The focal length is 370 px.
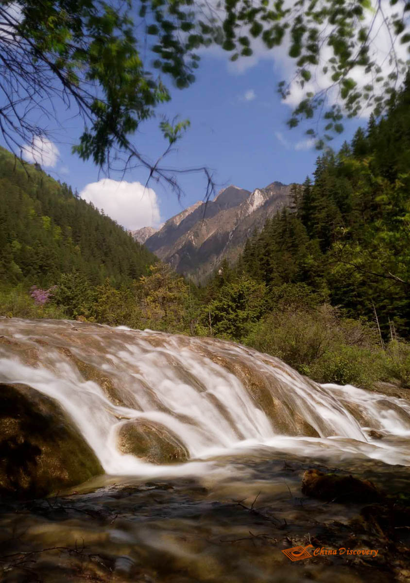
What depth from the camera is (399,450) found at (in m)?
7.47

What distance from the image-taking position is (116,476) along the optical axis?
178 inches

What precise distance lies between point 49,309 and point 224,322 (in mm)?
15656

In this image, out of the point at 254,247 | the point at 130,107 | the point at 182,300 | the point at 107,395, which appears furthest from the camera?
the point at 254,247

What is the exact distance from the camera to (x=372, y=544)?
2.42 metres

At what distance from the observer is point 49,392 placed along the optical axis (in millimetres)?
5551

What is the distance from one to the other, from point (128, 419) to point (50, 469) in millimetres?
1839

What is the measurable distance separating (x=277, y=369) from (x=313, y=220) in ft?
156

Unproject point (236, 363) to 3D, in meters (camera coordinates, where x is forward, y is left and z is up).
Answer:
(9.38, -0.80, -1.82)

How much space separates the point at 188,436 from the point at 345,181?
456cm

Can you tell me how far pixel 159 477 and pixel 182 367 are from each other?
416 centimetres

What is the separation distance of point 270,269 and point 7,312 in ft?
108

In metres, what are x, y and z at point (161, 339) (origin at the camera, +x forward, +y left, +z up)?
(11.14, 1.31, -1.45)

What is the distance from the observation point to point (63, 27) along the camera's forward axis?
2.85 meters

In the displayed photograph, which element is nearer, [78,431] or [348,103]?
[348,103]

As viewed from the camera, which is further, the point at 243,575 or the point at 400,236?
the point at 400,236

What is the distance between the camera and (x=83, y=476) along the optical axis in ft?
14.1

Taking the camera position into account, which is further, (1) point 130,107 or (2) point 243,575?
(1) point 130,107

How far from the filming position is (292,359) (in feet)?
58.1

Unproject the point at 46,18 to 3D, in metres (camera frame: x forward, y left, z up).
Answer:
(2.79, 1.19, 2.04)

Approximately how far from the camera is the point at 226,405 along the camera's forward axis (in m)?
7.68

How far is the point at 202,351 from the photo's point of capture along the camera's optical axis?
10.4 meters

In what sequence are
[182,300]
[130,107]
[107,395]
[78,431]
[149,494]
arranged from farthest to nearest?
[182,300] > [107,395] > [78,431] > [149,494] > [130,107]
